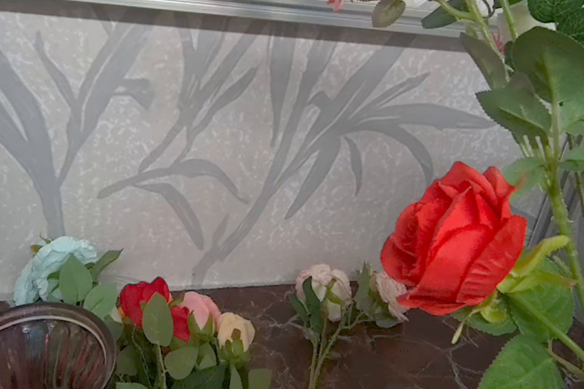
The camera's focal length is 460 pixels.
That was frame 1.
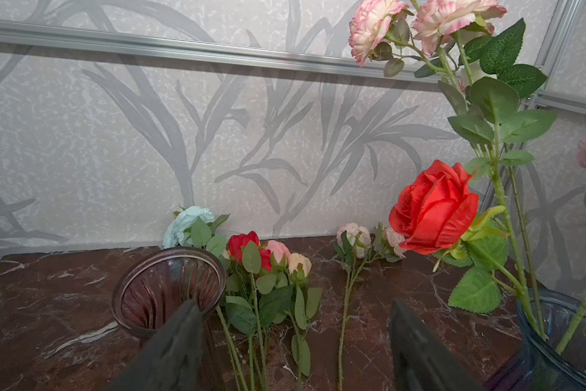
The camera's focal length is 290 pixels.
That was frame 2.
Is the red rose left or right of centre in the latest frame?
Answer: Right
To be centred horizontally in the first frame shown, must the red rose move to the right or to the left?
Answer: Left
